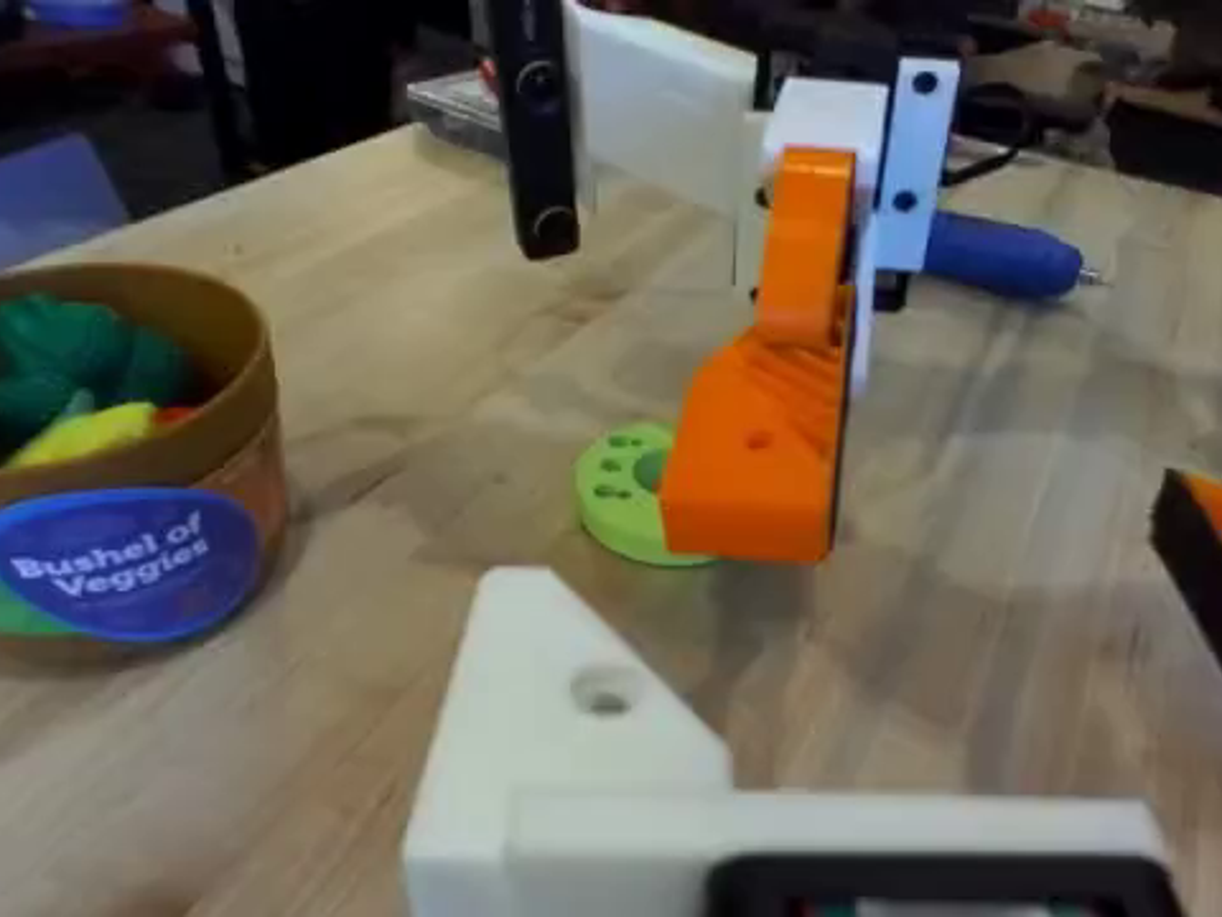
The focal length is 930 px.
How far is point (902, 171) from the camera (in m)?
0.297
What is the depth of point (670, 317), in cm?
58.3
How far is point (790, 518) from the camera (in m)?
0.205
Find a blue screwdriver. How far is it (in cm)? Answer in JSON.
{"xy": [1006, 258], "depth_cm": 63.1}
